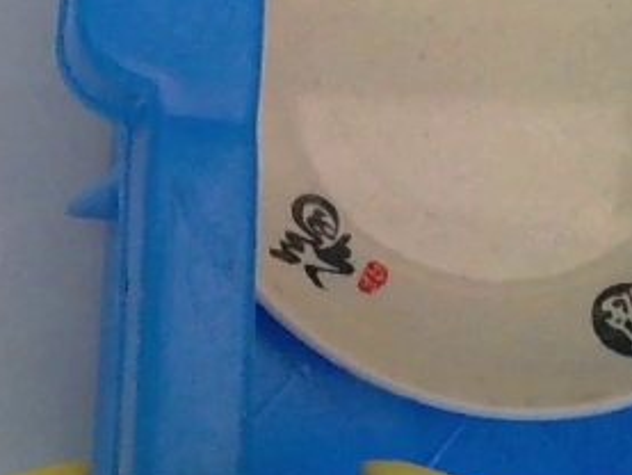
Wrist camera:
Depth difference? the spot at pixel (537, 323) vs. the spot at pixel (133, 186). Roughly is fine.

10 centimetres.

Depth difference? the spot at pixel (327, 256) vs. the spot at pixel (227, 17). Roughly is fine.

9 centimetres.

Camera distance of the spot at pixel (446, 277)? Roughly is fine.

19 centimetres.

I'd like the distance from the camera to the spot at pixel (33, 181). Roughly is fine.

17 centimetres.

quick q: the spot at pixel (322, 211) under 13 centimetres from the cam? Reply YES or NO.

NO.

